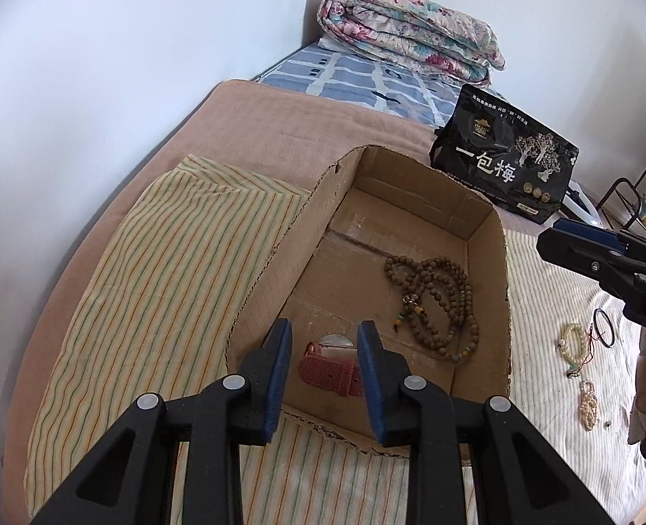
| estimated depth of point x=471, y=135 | 0.337 meters |
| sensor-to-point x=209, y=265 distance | 0.231 meters |
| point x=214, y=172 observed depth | 0.296 meters |
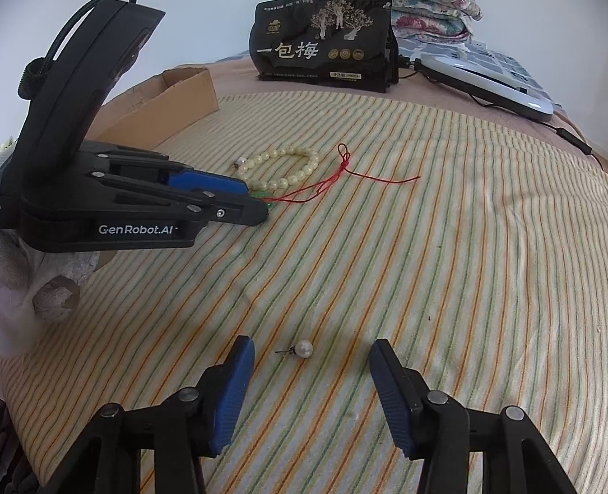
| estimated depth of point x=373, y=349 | 0.108 meters |
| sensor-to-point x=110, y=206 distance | 0.084 meters |
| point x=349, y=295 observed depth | 0.140 meters |
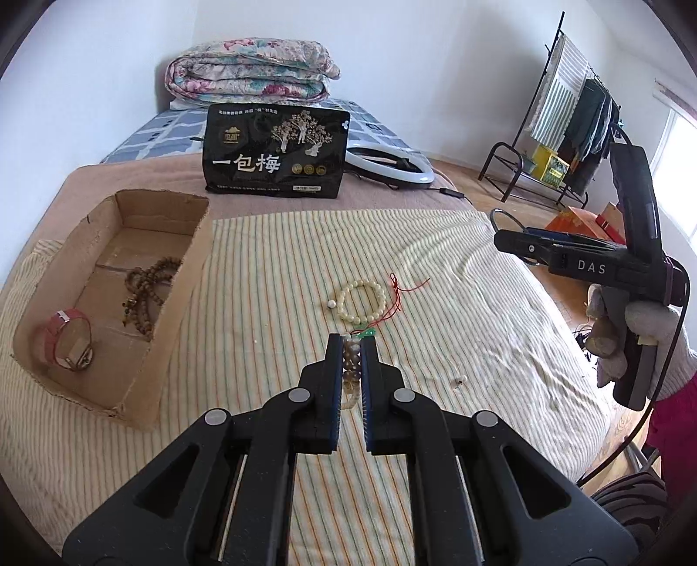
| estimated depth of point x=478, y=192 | 1.637 meters |
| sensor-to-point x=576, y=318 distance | 0.972 meters |
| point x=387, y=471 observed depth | 0.179 meters |
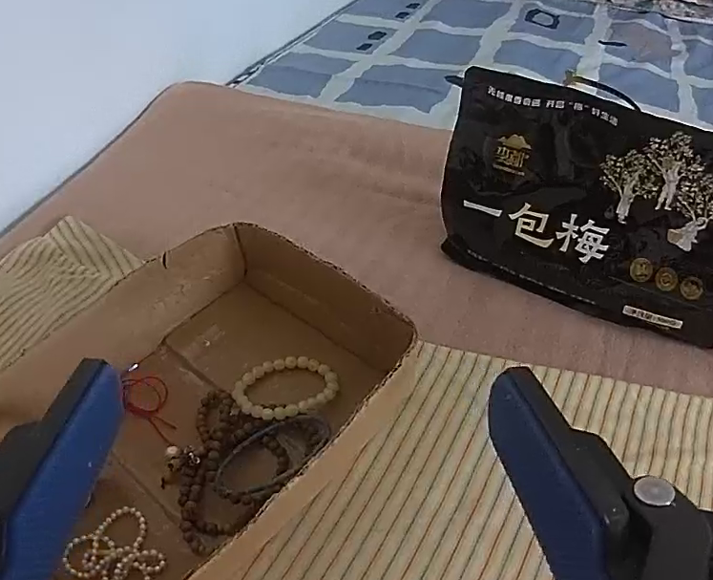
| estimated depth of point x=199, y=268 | 0.400 meters |
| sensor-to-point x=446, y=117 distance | 0.627 meters |
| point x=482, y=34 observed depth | 0.818 meters |
